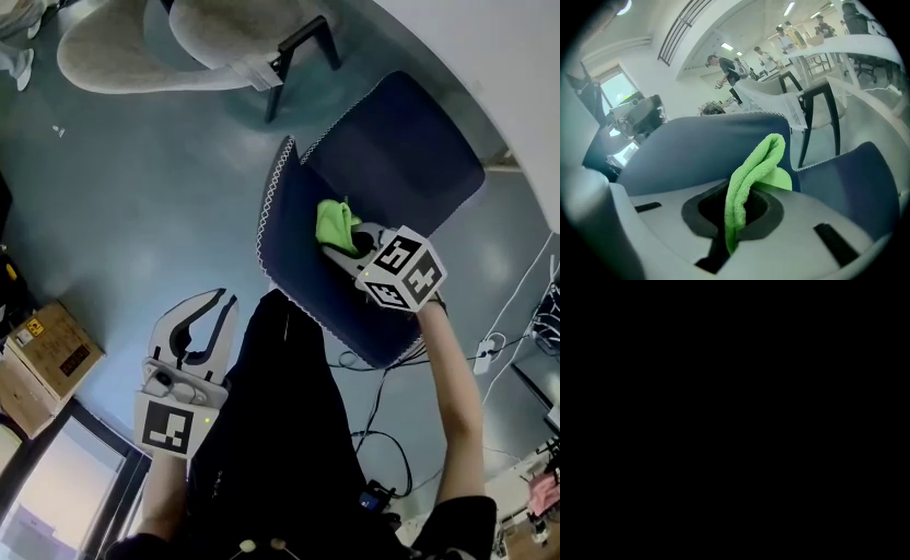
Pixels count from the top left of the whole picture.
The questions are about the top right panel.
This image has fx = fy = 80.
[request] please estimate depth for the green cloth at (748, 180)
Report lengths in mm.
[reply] 76 millimetres
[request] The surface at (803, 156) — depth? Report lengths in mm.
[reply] 447 millimetres
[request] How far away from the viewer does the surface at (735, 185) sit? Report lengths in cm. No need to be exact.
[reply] 8 centimetres
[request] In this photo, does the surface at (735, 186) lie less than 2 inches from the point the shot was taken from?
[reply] Nope
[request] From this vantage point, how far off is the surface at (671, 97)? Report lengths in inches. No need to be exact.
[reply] 74 inches
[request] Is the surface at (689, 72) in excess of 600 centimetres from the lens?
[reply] Nope
